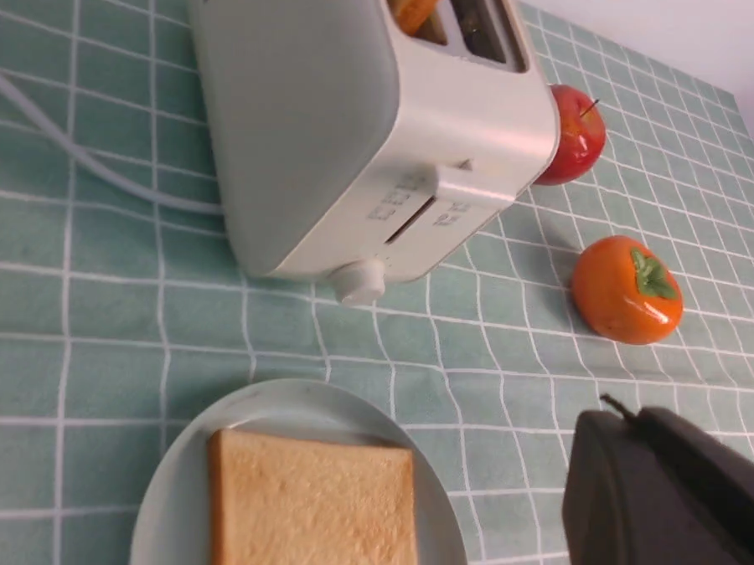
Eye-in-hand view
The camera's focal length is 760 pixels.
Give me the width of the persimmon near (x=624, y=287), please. About 9cm.
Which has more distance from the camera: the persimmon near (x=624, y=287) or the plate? The more distant is the persimmon.
